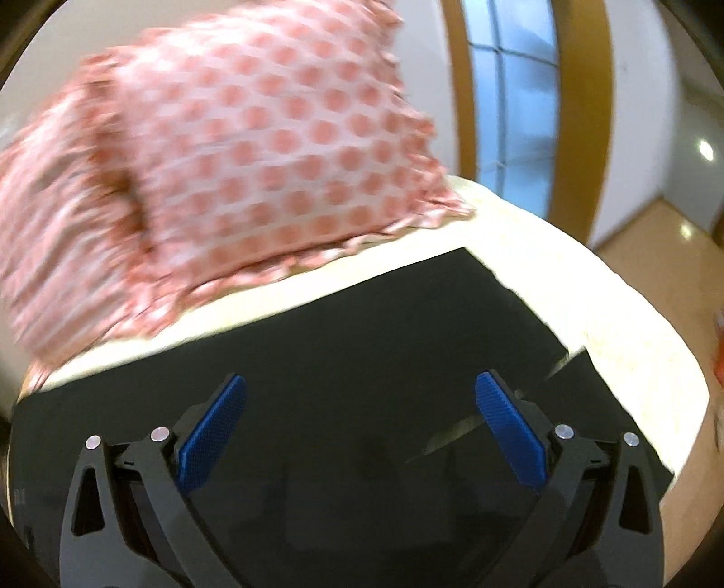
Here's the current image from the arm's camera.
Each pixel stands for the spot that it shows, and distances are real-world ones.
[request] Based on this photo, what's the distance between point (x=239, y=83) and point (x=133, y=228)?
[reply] Around 278 mm.
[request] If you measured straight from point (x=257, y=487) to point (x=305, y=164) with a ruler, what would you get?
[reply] It comes to 295 mm.
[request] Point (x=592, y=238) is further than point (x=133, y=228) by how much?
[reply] Roughly 835 mm.
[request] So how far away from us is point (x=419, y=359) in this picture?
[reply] Close to 212 mm.
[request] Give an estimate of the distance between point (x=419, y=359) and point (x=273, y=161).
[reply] 238 mm or so.
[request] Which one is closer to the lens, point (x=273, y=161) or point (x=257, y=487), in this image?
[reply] Pretty sure it's point (x=257, y=487).
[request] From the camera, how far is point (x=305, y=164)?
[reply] Approximately 267 mm.
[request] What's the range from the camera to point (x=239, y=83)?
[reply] I'd estimate 211 mm.
